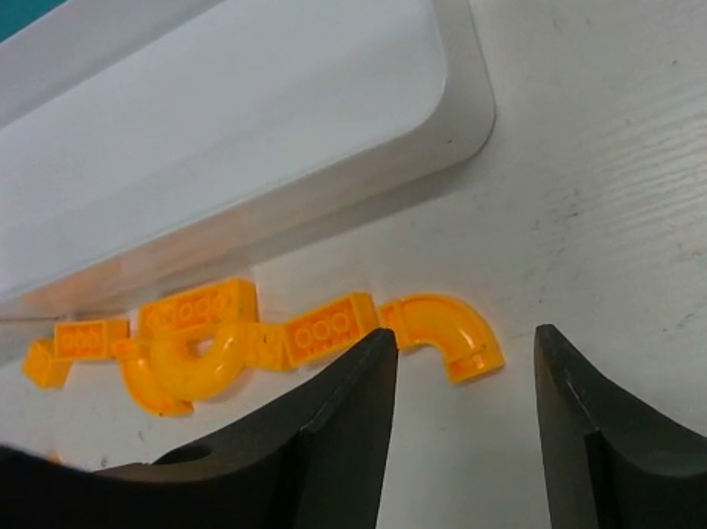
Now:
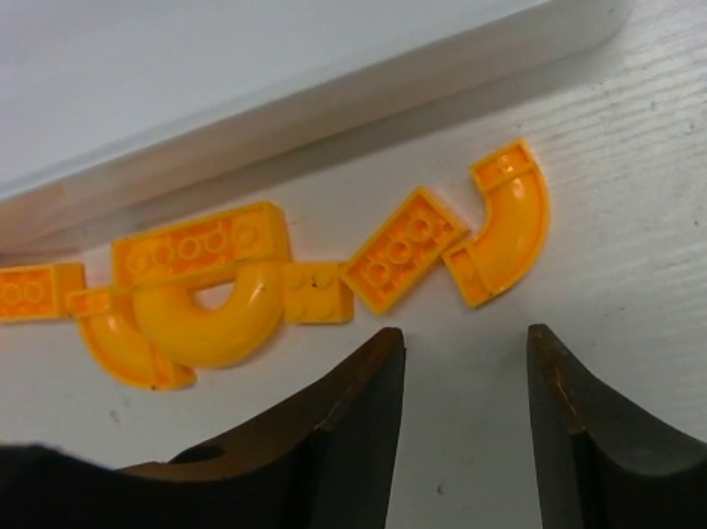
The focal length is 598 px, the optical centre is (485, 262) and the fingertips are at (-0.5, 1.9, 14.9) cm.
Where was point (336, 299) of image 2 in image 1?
[279, 352]
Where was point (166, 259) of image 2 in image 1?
[171, 319]
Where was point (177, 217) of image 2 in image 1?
[185, 288]
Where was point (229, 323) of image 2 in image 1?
[210, 367]
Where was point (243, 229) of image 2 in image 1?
[222, 298]
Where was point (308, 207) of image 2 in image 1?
[271, 282]
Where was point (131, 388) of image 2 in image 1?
[149, 414]
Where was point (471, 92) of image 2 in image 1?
[382, 197]
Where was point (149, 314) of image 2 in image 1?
[159, 359]
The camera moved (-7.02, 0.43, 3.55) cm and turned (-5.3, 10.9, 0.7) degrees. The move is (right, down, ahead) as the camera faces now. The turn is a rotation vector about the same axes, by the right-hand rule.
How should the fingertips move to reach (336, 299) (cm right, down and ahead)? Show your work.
Match in image 1: (279, 352)
Lens distortion: small
Corrected for the turn = (279, 352) rotated by (5.3, -10.9, -0.7) degrees = (145, 305)
Parallax in x = 145 - 336 = -191 px
Pixels from centre = 145 - 485 = -340 px
Depth = (focal length × move right - pixels from centre × move ahead) / parallax = (598 × (-7.02) - (-340) × 3.55) / (-191) = (-4197.96 - (-1207)) / (-191) = -2990.96 / (-191) = 15.7 cm
Right of the camera = (x - centre x) × depth / focal length = (336 - 485) × 15.7 / 598 = -3.9 cm
Down from the camera = (y - centre y) × depth / focal length = (299 - 262) × 15.7 / 598 = 1.0 cm
From the fingertips = (right, down, depth) - fingertips = (-3.9, 1.0, 15.7) - (-0.5, 1.9, 14.9) = (-3.4, -0.9, 0.8) cm
Would the fingertips close on that exact spot? maybe
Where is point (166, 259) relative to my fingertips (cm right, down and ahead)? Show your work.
Match in image 1: (171, 319)
Lens distortion: small
Corrected for the turn = (171, 319) rotated by (5.3, -10.9, -0.7) degrees = (10, 272)
Parallax in x = 10 - 166 = -156 px
Pixels from centre = 10 - 485 = -475 px
Depth = (focal length × move right - pixels from centre × move ahead) / parallax = (598 × (-7.02) - (-475) × 3.55) / (-156) = (-4197.96 - (-1686.25)) / (-156) = -2511.71 / (-156) = 16.1 cm
Right of the camera = (x - centre x) × depth / focal length = (166 - 485) × 16.1 / 598 = -8.6 cm
Down from the camera = (y - centre y) × depth / focal length = (259 - 262) × 16.1 / 598 = -0.1 cm
From the fingertips = (right, down, depth) - fingertips = (-8.6, -0.1, 16.1) - (-0.5, 1.9, 14.9) = (-8.1, -2.0, 1.2) cm
Would the fingertips close on that exact spot? no
